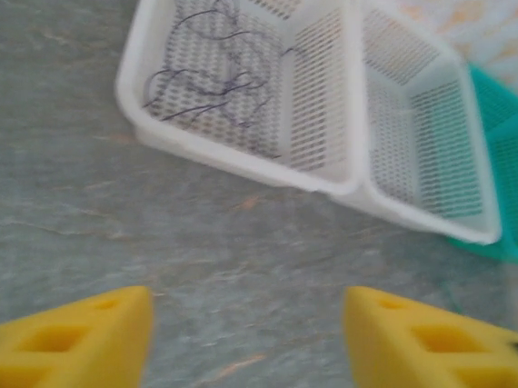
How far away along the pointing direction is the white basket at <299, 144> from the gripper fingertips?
36.1 centimeters
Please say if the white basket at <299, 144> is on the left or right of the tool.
Right
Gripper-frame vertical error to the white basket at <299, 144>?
9.9 centimeters down
